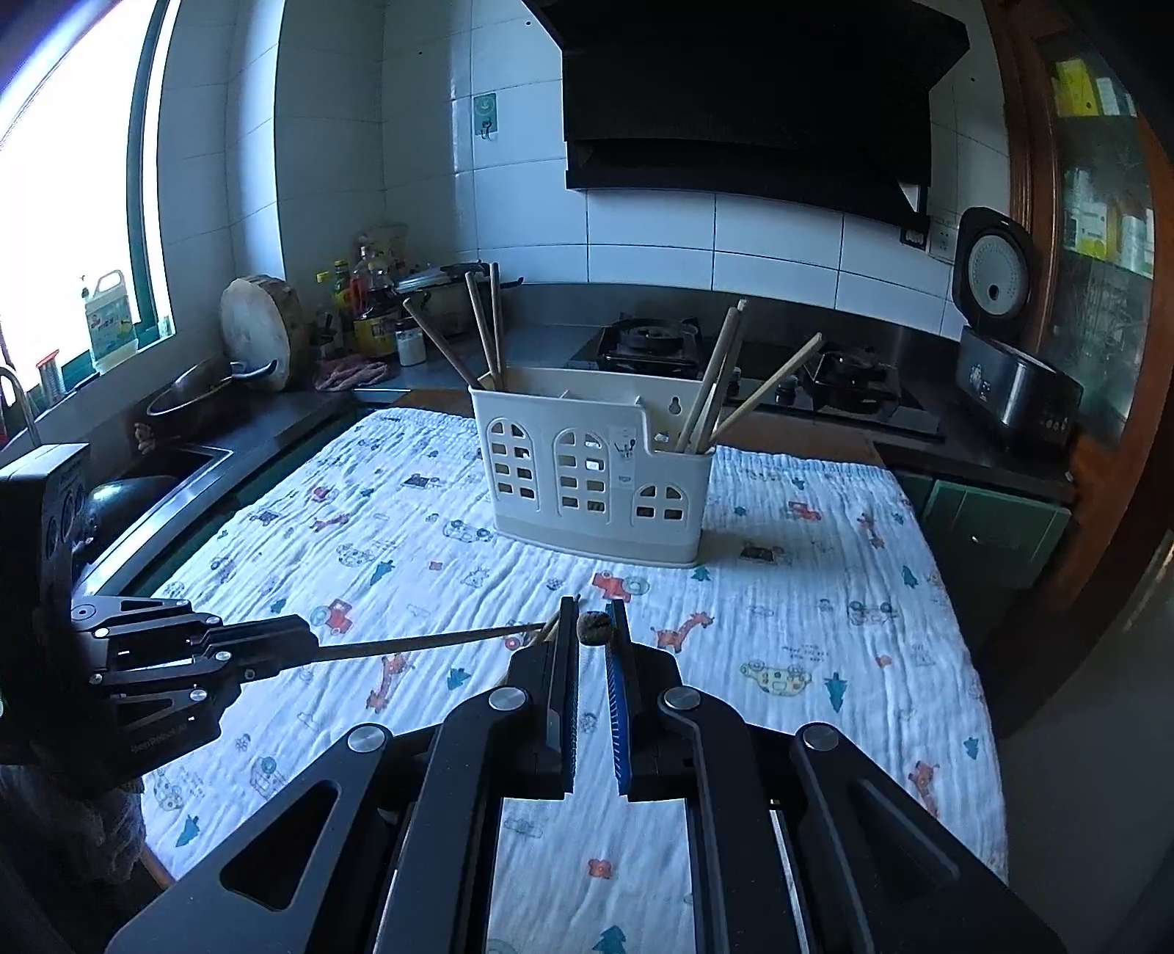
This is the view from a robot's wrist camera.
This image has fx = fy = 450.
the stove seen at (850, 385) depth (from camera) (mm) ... 783
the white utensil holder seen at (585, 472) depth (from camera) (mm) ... 349
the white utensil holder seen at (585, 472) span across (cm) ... 18.7
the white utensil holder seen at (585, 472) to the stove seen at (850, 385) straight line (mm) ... 721
